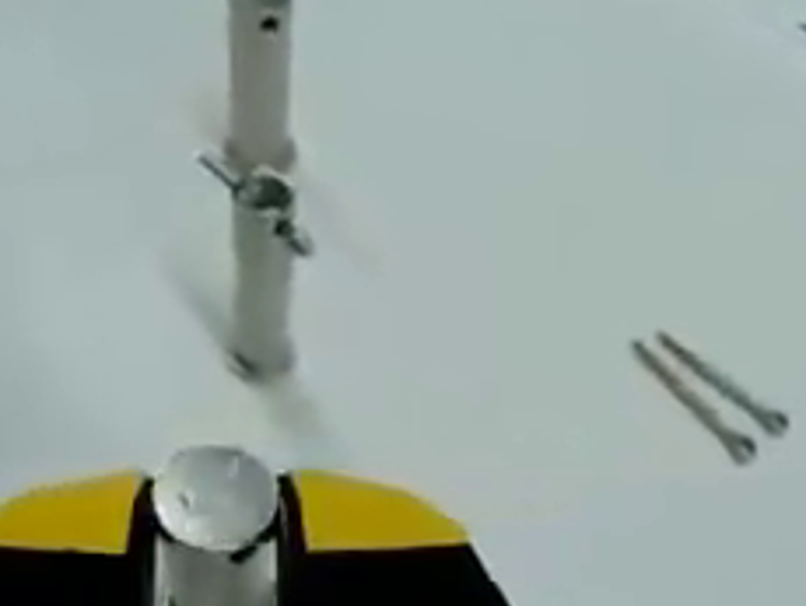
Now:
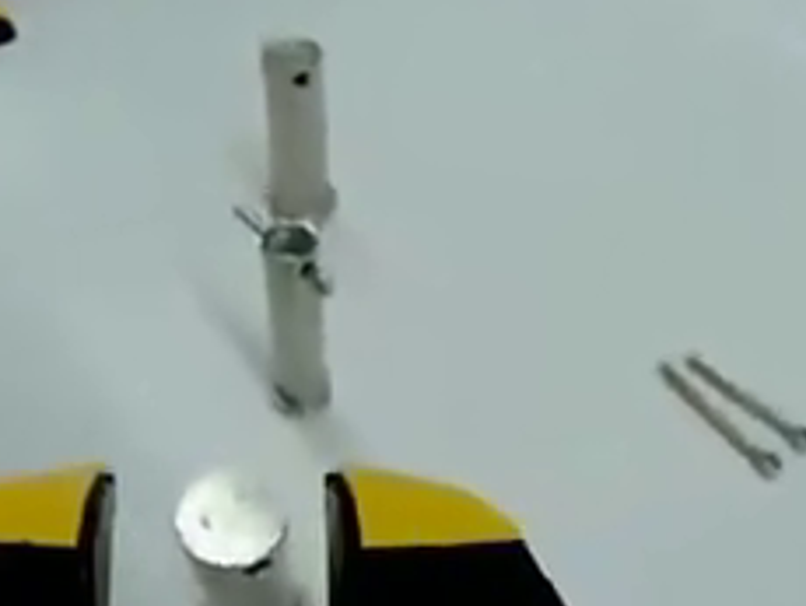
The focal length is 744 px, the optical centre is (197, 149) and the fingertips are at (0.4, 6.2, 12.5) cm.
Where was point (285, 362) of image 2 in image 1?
[246, 325]
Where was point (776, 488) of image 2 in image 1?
[749, 473]
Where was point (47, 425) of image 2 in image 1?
out of view
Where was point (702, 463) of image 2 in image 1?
[675, 445]
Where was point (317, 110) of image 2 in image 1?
[283, 59]
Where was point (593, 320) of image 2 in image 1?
[564, 293]
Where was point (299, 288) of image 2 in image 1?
[271, 246]
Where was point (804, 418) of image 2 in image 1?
[777, 403]
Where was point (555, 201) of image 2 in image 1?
[523, 169]
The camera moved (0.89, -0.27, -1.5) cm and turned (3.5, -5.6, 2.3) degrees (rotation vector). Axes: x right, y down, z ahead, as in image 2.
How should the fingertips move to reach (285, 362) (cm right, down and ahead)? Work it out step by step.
In image 1: (246, 325)
Lens distortion: small
Without the rotation = (246, 325) rotated by (-3.5, 5.6, -2.3) degrees = (329, 373)
Parallax in x = 329 - 285 = 44 px
Pixels from centre = 329 - 197 = 132 px
Depth = (focal length · move right - pixels from centre · move ahead) / parallax = (744 · 0.89 - 132 · (-1.5)) / 44 = (662.16 - (-198)) / 44 = 860.16 / 44 = 19.5 cm
Right of the camera ≈ 2.4 cm
Down from the camera ≈ 5.8 cm
From the fingertips = (right, down, depth) - fingertips = (2.4, 5.8, 19.5) - (0.4, 6.2, 12.5) = (2.0, -0.4, 7.0) cm
If I closed now, would that point be between the fingertips? no
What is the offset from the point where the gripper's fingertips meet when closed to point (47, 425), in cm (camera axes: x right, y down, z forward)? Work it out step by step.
In image 1: out of view, so can't triangulate
Depth by eye ≈ 20.5 cm
Right of the camera ≈ -4.4 cm
Down from the camera ≈ 8.1 cm
From the fingertips = (right, down, depth) - fingertips = (-4.4, 8.1, 20.5) - (0.4, 6.2, 12.5) = (-4.8, 1.9, 8.0) cm
If I closed now, would that point be between the fingertips? no
